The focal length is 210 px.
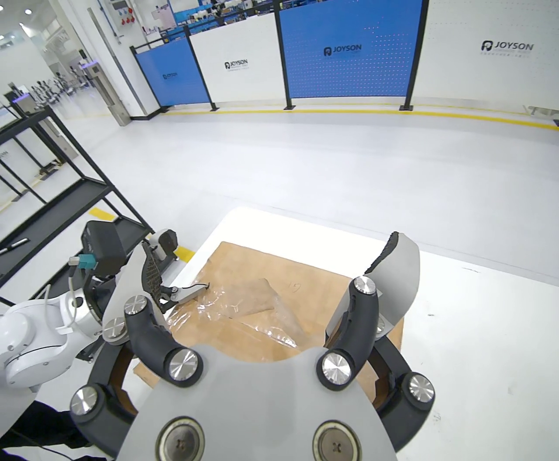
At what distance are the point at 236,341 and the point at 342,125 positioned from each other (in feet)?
8.26

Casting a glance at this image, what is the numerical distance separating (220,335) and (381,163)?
191.4cm

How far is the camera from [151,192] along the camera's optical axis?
2131 millimetres

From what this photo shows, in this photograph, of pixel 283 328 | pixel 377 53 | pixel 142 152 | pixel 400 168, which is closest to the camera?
pixel 283 328

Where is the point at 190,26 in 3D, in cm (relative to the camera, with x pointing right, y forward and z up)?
(-110.9, 282.4, 280.9)

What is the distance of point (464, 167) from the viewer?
152.6 cm

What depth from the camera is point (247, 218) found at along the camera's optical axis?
0.65 metres

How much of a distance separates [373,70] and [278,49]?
1.14 meters

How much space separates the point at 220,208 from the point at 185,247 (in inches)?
16.45

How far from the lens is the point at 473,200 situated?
1323 mm

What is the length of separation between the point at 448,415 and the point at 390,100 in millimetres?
2893

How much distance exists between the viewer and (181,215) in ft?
5.96

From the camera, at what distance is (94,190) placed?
1.02m

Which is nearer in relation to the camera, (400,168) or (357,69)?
(400,168)

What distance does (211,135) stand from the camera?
2.77 metres

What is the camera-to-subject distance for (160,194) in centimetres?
208.2

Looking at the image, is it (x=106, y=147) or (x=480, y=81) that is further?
(x=106, y=147)

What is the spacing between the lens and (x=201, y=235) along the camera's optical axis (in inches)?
63.90

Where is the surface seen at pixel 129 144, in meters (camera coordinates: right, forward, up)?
(-2.089, 3.112, 1.195)

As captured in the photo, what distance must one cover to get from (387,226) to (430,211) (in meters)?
0.32

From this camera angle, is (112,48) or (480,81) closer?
(480,81)

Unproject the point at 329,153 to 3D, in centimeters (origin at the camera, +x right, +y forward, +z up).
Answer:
(56.6, 198.8, 67.6)

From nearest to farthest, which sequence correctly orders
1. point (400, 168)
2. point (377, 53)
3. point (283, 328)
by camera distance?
point (283, 328) → point (400, 168) → point (377, 53)
